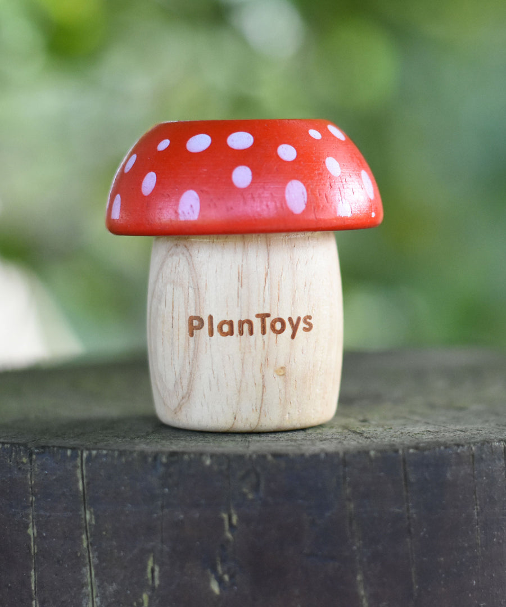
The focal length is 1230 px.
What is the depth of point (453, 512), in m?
0.244
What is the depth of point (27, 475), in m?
0.249
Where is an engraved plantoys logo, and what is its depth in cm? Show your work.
Location: (249, 325)
Edge pixels: (188, 326), (311, 324)
Apparent size = sqrt((311 - 188)^2 + (326 - 324)^2) = 123 px
True size: about 2.6 cm
Distance from the camera = focal length * true size / apparent size = 1230 * 2.6 / 123 = 26.0 cm
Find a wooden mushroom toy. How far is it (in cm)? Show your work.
Location: (244, 265)
Edge pixels: (242, 122), (244, 430)
Apparent size = sqrt((244 - 242)^2 + (430 - 122)^2) = 308 px
True size: about 6.5 cm
Distance from the camera = focal length * true size / apparent size = 1230 * 6.5 / 308 = 26.0 cm
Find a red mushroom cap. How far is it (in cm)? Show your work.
Location: (242, 180)
Edge pixels: (113, 182), (373, 177)
Apparent size = sqrt((373 - 113)^2 + (182 - 177)^2) = 260 px
True size: about 5.3 cm
Distance from the camera = focal length * true size / apparent size = 1230 * 5.3 / 260 = 25.1 cm
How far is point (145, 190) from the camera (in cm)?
25.3
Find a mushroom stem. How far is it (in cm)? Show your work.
Location: (244, 330)
Edge pixels: (220, 430), (270, 234)
Apparent size = sqrt((270 - 220)^2 + (430 - 234)^2) = 202 px
True size: about 4.3 cm
Distance from the camera = focal length * true size / apparent size = 1230 * 4.3 / 202 = 26.2 cm
